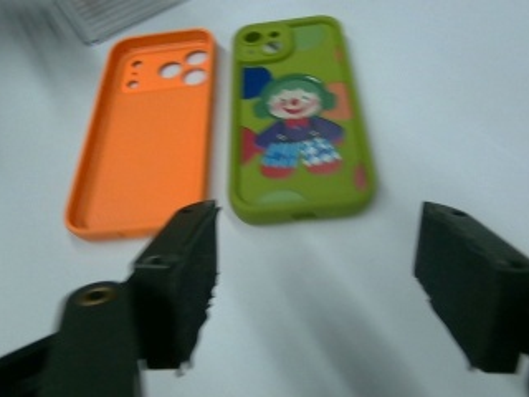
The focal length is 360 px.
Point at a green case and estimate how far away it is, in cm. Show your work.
Location: (301, 161)
Edges: (231, 125), (362, 113)
Span in pixels = sqrt((362 - 231)^2 + (125 - 113)^2) = 132 px
True span ≈ 7.4 cm
Distance from the camera = focal length * true span / span in pixels = 360 * 7.4 / 132 = 20.2 cm
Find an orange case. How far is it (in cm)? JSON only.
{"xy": [142, 166], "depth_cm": 21.2}
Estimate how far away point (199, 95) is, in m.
0.237
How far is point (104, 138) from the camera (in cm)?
22.8
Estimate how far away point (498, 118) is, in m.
0.203
